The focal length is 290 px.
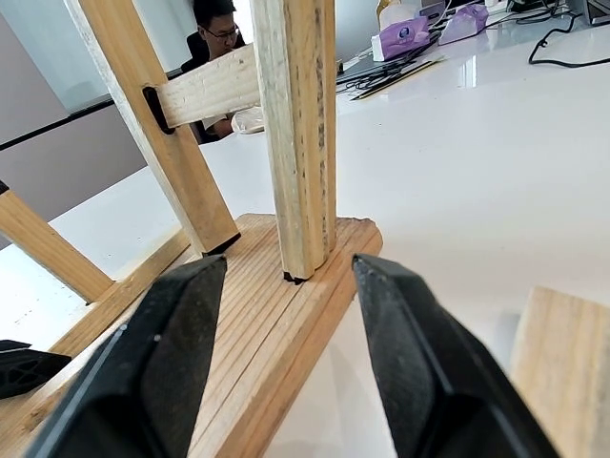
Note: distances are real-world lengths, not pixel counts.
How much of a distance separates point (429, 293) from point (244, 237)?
183 mm

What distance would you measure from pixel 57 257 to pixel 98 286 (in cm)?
3.7

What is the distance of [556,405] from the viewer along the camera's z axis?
0.087 m

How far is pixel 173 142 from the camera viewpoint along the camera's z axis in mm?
196

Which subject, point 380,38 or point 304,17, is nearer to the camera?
point 304,17

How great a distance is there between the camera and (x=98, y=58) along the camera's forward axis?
0.575 ft

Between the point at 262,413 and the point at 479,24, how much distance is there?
0.933 metres

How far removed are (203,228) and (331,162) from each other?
11.2cm

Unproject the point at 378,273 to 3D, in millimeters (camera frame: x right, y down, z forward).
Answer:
(22, 8, 79)

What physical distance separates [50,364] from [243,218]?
17.1cm

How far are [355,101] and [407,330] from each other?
1.913 feet

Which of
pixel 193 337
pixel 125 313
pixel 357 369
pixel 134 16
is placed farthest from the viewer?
pixel 125 313

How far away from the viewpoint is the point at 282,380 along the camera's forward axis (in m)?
0.130

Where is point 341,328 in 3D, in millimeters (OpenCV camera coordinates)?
(24, 46, 159)

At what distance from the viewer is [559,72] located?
320 millimetres

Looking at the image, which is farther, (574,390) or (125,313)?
(125,313)

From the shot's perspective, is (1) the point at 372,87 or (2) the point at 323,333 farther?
(1) the point at 372,87

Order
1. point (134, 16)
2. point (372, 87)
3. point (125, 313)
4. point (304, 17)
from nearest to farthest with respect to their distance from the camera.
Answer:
point (304, 17)
point (134, 16)
point (125, 313)
point (372, 87)

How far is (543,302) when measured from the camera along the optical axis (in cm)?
11.3

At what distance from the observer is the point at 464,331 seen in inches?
2.38

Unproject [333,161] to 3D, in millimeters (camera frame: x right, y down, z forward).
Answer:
(18, -43, 148)

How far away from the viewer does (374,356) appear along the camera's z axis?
3.29 inches

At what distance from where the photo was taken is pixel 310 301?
0.152m
